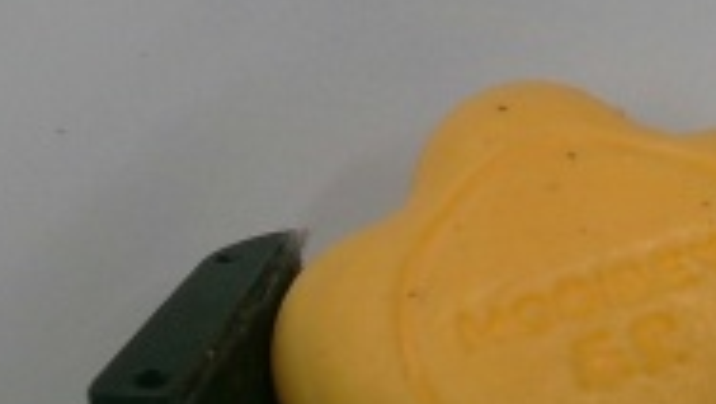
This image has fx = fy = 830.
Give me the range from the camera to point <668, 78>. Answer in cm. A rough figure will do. 13 cm
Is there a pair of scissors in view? No, there isn't.
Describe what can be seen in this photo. A yellow-orange object with rounded, scalloped edges and molded lettering fills much of the right side, continuing past the frame. A dark, angular piece with small holes, likely part of the gripper, touches or sits close to its left side. The background is a plain grey surface with a few tiny specks.
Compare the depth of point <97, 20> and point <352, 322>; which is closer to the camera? point <352, 322>
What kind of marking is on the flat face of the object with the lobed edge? Molded lettering
